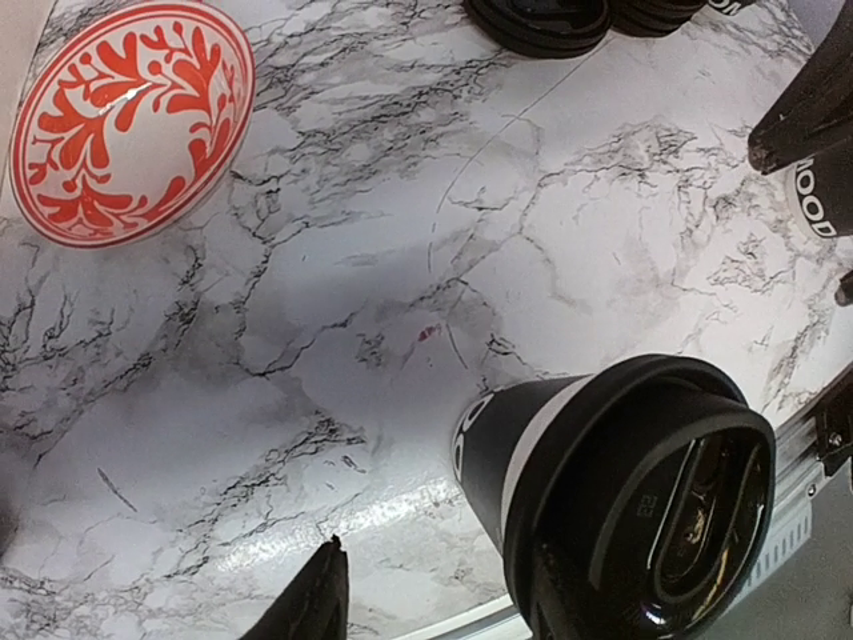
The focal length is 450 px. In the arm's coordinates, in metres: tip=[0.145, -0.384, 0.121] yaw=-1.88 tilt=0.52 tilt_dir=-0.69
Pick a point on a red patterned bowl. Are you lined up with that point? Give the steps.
Red patterned bowl: at (131, 126)
Where the gripper would land: (391, 456)
Error right in the image ~ -0.131 m
Error up in the image ~ 0.160 m
Image right, in the arm's axes = (cos(yaw), sin(yaw)) = (cos(-1.88), sin(-1.88)) = (-0.304, -0.953)
Image up, in the arm's axes = (-sin(yaw), cos(yaw)) = (0.953, -0.304)
Move = error right * image right + error up * image up = -0.131 * (-0.304, -0.953) + 0.160 * (0.953, -0.304) = (0.192, 0.076) m
Target = tip + move = (0.145, -0.384) + (0.192, 0.076) = (0.337, -0.308) m
Length of the move = sqrt(0.192**2 + 0.076**2) = 0.206 m
Lined up (within 0.02 m)? 0.206 >= 0.02, so no
